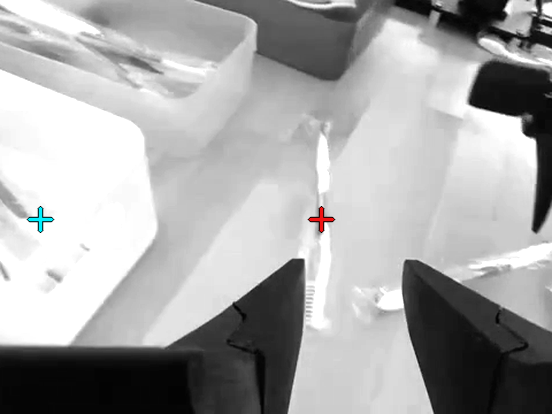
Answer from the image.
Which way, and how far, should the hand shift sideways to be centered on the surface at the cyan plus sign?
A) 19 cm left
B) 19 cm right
A) 19 cm left
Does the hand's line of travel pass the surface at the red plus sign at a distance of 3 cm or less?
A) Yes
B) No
B) No
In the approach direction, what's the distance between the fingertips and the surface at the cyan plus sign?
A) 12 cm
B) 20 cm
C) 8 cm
A) 12 cm
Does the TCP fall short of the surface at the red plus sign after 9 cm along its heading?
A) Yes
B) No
A) Yes
